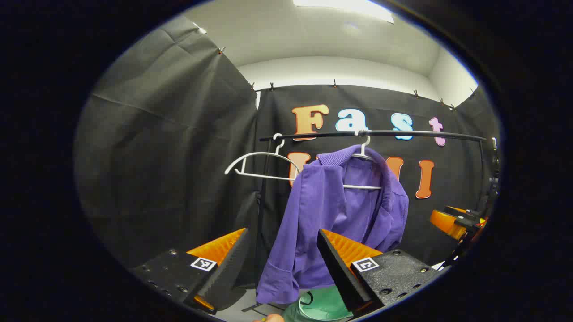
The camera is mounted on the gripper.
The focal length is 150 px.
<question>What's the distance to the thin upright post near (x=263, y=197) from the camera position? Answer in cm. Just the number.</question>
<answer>53</answer>
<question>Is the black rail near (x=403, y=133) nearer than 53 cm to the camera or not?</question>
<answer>Yes</answer>
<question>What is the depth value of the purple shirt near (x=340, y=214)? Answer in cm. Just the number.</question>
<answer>33</answer>
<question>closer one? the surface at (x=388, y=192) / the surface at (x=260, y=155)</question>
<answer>surface at (x=388, y=192)</answer>
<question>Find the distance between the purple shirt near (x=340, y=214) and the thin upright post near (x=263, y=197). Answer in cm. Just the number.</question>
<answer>30</answer>
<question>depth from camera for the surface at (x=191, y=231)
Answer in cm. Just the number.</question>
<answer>45</answer>
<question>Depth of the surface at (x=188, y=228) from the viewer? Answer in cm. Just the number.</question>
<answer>44</answer>
